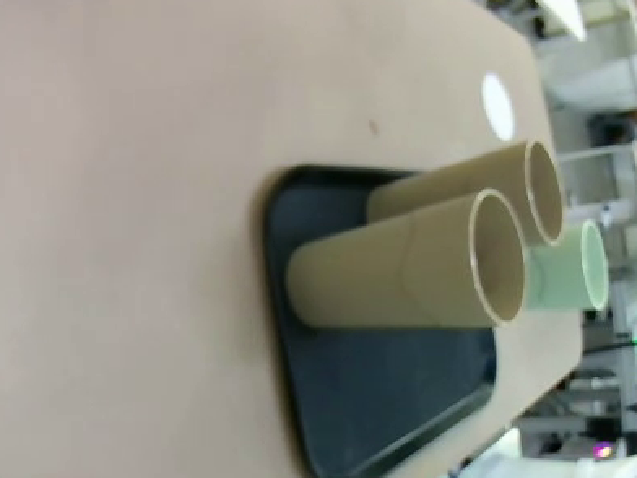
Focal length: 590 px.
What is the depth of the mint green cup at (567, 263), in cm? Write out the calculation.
Actual size ≈ 7.8 cm
Edge pixels: (567, 226), (567, 308)
Apparent size = 308 - 226 = 82 px
Distance = focal length · actual size / apparent size = 590 · 7.8 / 82 = 56.1 cm
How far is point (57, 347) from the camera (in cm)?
29.0
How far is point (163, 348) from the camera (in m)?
0.346
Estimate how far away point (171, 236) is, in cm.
35.6
